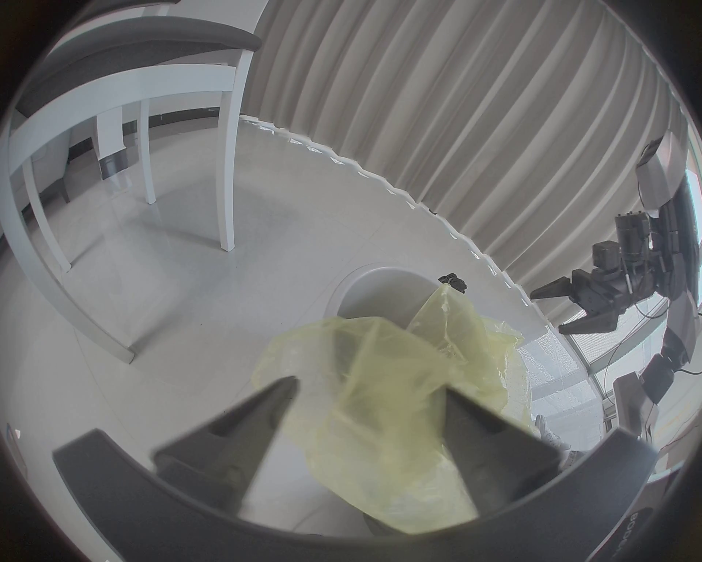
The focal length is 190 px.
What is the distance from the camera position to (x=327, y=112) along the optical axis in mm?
1030

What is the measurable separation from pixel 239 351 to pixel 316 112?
5.103ft

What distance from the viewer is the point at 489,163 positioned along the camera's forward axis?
2.884 ft

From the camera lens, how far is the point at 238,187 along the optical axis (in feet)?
1.979

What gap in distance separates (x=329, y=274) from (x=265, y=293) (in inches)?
7.13

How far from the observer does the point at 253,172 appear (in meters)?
0.704

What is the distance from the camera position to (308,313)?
0.417 metres

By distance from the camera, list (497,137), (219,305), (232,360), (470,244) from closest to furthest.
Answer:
(232,360), (219,305), (497,137), (470,244)

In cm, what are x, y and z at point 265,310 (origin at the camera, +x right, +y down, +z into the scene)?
(-18.0, 6.1, 38.1)

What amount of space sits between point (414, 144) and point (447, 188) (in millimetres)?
344

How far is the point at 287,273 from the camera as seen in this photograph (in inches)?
18.15

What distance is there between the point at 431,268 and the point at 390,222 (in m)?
0.292

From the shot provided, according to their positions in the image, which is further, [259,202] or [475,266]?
[475,266]

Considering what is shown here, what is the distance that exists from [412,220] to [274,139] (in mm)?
1100

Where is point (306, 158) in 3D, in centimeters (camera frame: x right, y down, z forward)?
(-27.1, -76.0, 101.9)

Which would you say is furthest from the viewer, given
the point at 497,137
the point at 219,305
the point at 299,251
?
the point at 497,137

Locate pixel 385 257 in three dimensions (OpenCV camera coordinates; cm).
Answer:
(12.5, -8.7, 66.7)

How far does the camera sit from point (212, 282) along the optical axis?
0.365 meters

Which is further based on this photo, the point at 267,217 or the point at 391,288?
the point at 267,217

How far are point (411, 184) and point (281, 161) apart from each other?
82.4cm

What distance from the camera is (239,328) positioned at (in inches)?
13.23

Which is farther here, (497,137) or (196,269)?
(497,137)

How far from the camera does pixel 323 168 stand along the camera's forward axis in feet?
3.253
